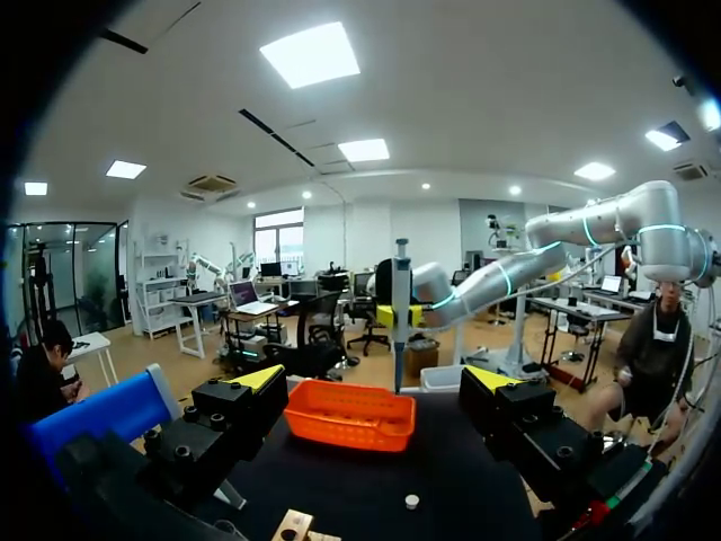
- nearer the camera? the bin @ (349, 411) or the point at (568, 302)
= bin @ (349, 411)
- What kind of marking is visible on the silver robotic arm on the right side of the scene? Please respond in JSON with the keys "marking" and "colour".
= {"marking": "glowing rings around the joints", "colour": "cyan"}
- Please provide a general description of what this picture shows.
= The picture shows a wide-angle view of a bright robotics workspace, with two black and yellow gripper fingers in front of a dark table holding an orange basket, a silver robotic arm to the right, and desks, chairs and seated people in the surroundings.
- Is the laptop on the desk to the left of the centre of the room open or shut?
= The laptop is open.
